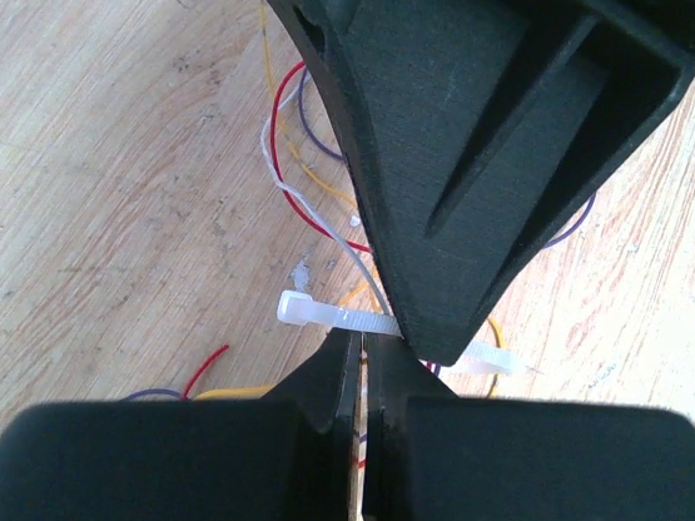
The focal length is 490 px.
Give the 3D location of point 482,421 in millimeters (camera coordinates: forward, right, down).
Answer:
(33, 9, 11)

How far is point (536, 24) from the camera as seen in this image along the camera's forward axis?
0.087 meters

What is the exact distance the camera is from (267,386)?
201 mm

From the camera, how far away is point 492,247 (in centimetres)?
10.6

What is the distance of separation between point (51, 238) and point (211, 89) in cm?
10.3

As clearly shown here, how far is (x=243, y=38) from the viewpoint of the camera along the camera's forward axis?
10.12 inches

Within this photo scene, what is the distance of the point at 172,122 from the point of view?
9.59 inches

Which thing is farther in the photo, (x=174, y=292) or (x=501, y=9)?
(x=174, y=292)

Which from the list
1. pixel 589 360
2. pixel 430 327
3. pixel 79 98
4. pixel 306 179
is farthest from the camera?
pixel 79 98

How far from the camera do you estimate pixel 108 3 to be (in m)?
0.269

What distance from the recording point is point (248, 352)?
206 millimetres

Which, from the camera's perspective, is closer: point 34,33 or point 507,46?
point 507,46

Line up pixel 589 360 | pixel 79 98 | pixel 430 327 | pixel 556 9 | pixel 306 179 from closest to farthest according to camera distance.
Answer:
pixel 556 9 < pixel 430 327 < pixel 589 360 < pixel 306 179 < pixel 79 98

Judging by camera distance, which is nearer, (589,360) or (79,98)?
(589,360)

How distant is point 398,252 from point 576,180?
0.038m

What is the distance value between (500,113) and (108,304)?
7.43 inches

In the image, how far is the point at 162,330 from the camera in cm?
21.1

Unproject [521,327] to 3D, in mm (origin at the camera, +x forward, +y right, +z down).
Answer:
(202, 73, 28)

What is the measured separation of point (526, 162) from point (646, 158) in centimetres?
16.3

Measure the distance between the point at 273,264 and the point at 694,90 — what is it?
219 millimetres

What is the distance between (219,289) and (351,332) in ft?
0.359

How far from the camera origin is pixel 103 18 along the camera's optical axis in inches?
10.48

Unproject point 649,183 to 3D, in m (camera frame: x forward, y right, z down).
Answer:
(0.219, 0.138, -0.035)
